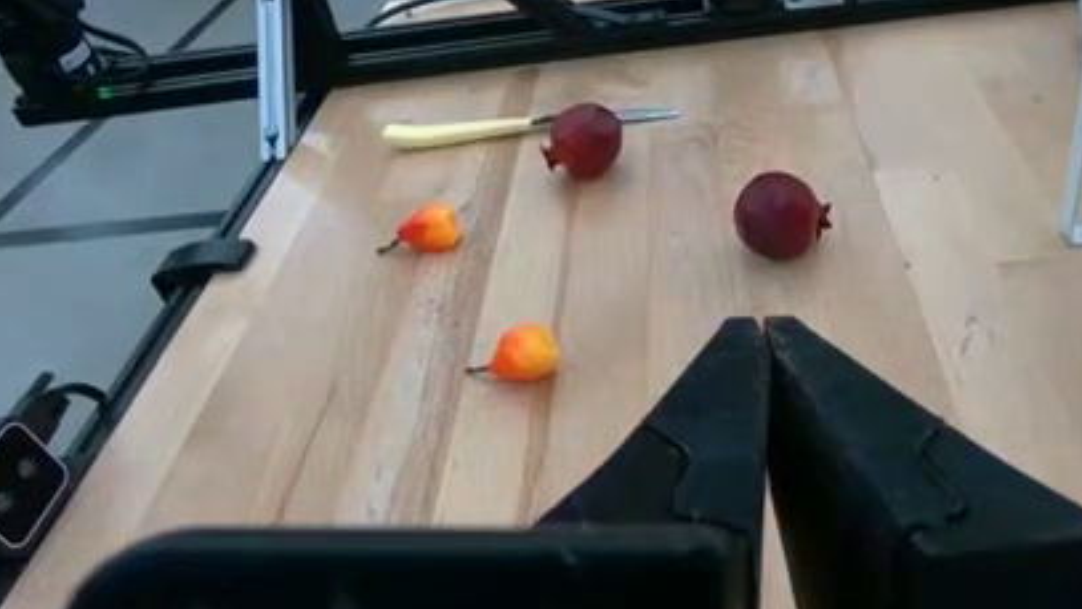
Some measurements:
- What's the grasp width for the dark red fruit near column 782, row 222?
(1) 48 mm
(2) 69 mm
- 1
